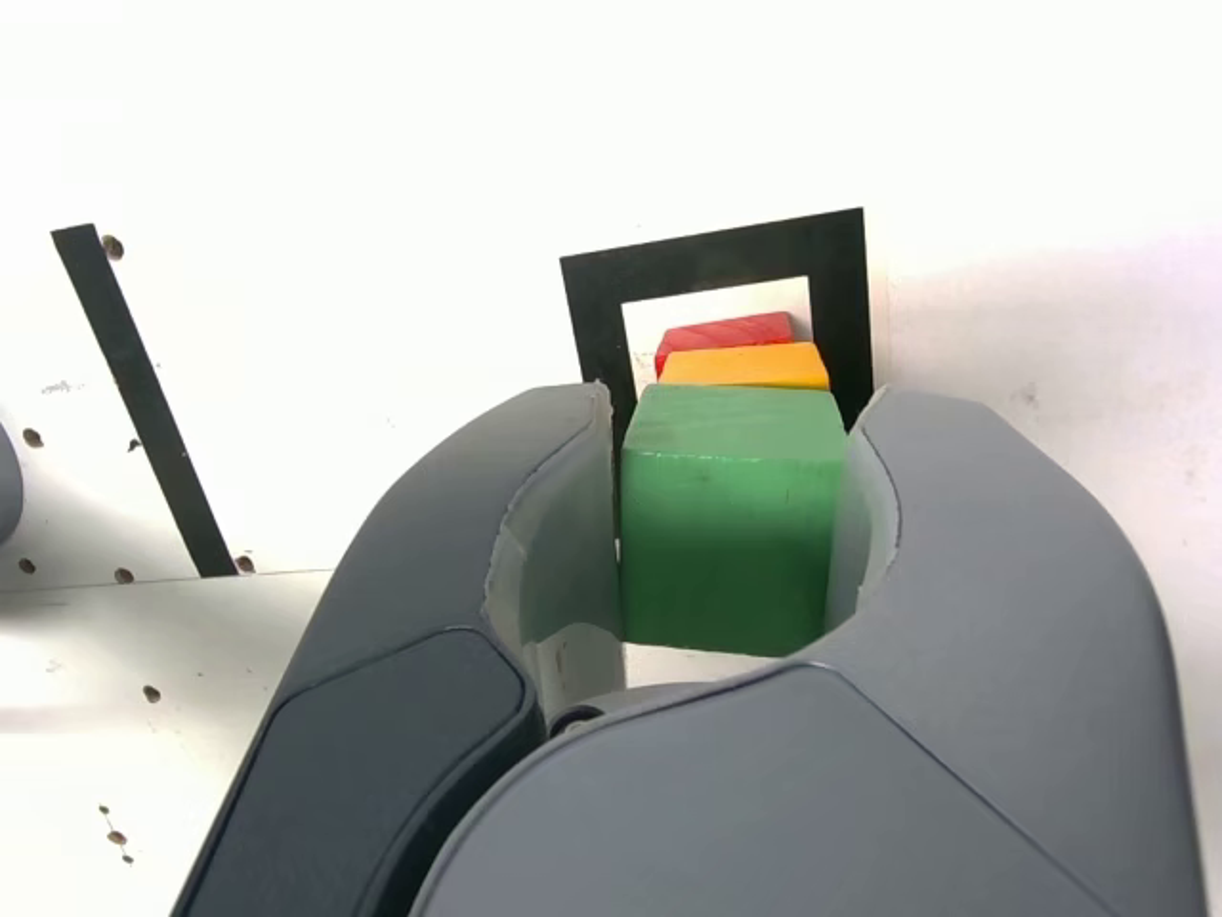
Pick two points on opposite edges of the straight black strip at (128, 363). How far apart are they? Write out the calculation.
True span ≈ 14.8 cm
Opposite edges: (71, 229), (219, 574)
Span in the image = √((219 − 71)² + (574 − 229)²) = 375 px
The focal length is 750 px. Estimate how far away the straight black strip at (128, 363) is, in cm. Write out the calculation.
Distance = focal length × true span / span in the image = 750 × 14.8 / 375 = 29.6 cm
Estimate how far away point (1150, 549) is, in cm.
25.3
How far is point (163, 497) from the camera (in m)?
0.315
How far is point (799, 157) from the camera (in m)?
0.226
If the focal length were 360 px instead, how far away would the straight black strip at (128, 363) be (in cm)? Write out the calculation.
Distance = focal length × true span / span in the image = 360 × 14.8 / 375 = 14.2 cm
